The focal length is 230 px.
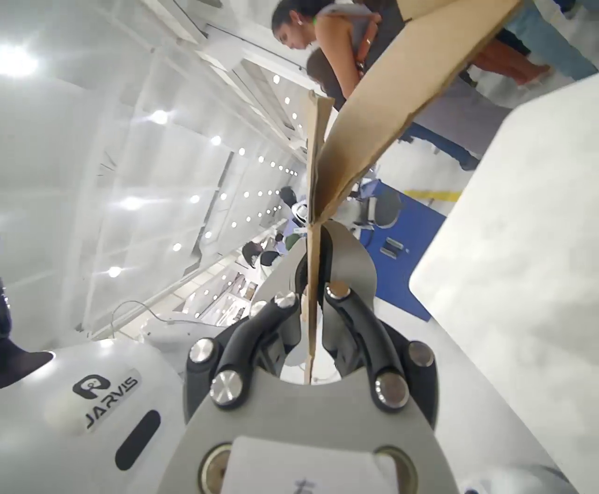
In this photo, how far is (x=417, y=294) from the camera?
0.611m

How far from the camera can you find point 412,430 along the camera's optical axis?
0.050 metres

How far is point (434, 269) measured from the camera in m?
0.601

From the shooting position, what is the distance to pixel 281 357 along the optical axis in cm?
8.4

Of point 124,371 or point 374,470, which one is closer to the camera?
point 374,470

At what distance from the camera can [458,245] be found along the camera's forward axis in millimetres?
561

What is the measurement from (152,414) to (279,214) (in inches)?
274.37

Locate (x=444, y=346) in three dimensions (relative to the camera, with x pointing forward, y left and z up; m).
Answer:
(1.204, -0.713, -0.622)

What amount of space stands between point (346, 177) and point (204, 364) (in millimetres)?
78

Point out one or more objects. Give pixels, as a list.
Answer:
- white ceiling (70, 149)

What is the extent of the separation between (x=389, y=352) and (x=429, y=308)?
22.04 inches

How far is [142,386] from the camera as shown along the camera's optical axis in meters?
0.255

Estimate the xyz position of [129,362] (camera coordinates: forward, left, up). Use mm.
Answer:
(270, 245, -173)

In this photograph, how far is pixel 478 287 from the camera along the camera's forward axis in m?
0.447

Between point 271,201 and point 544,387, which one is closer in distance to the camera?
point 544,387

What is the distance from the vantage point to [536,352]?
29.6 centimetres

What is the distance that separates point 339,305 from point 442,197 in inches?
90.92

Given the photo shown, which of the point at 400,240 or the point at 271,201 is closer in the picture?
the point at 400,240
